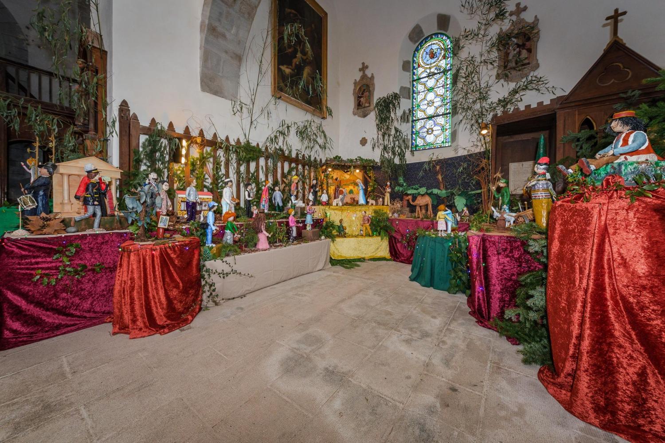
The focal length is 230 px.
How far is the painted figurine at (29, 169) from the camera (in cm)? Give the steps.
Endpoints: (21, 162), (33, 181)
True size ≈ 28.2 cm
Apparent size = sqrt((33 - 21)^2 + (181 - 162)^2) = 22 px
Distance from the camera = focal length * true size / apparent size = 230 * 28.2 / 22 = 294.8 cm
